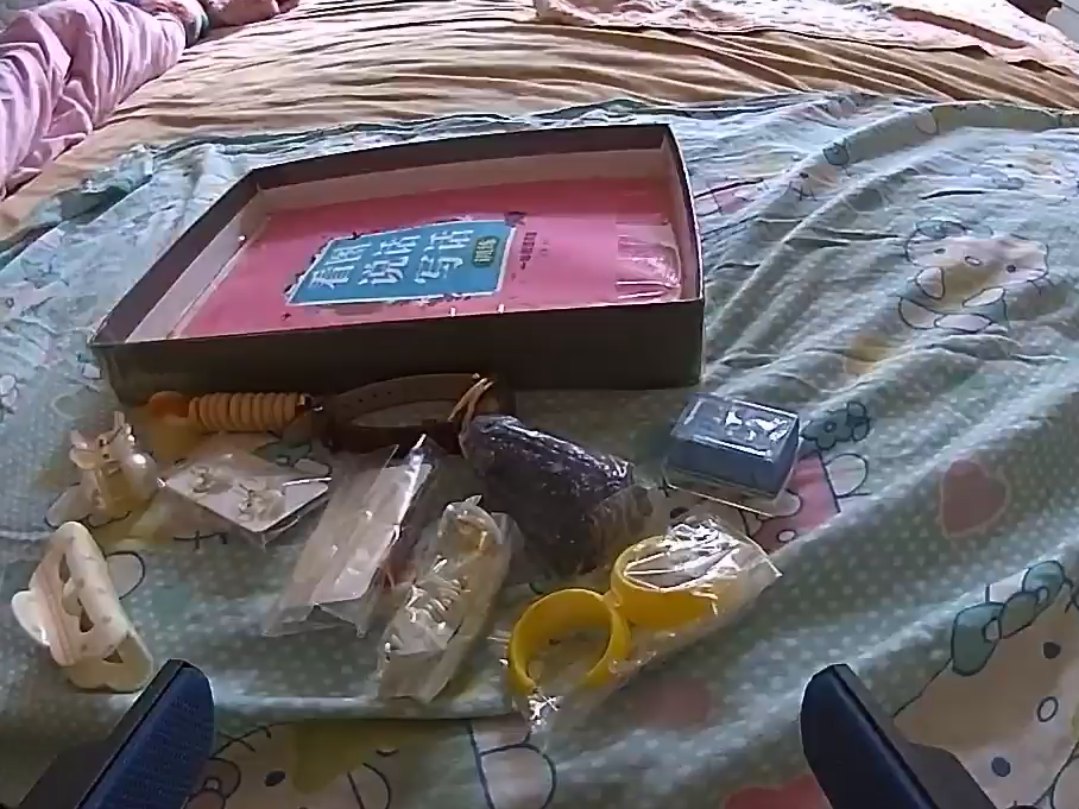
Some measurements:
Looking at the picture, what's the actual width of the small blue case at pixel (727, 442) (cm)? Round it. Don't use digits.
Four centimetres
which one is more distant the dark shallow box at pixel (622, 345) or the small blue case at pixel (727, 442)
The dark shallow box
